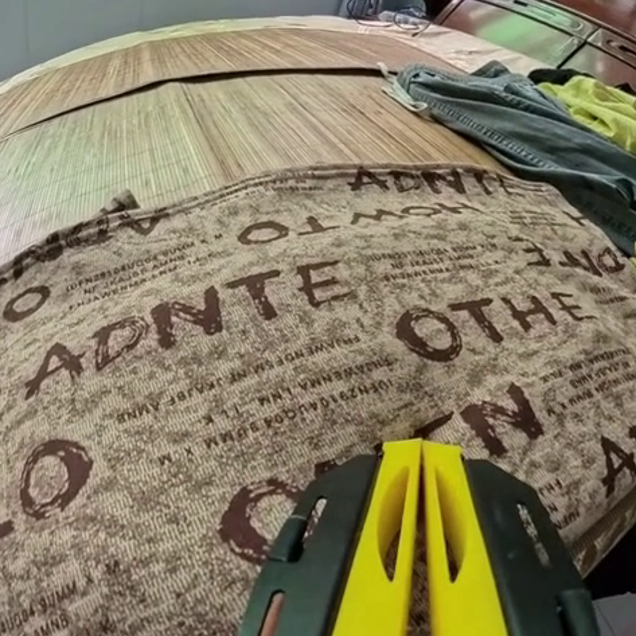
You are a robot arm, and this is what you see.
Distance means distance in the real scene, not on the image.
Any idea how far point [335, 394] is from point [284, 351]? -> ~41 mm
Which of these is closer to the viewer: point [535, 170] or point [335, 394]? -> Point [335, 394]
camera to point [291, 374] distance pls -> ~206 mm
i need the depth for point [555, 283] -> ~295 mm
Tell me the distance from the viewpoint to point [284, 351]. -> ~218 mm
Measure point [291, 374] to point [102, 525], straight line. -> ~120 mm
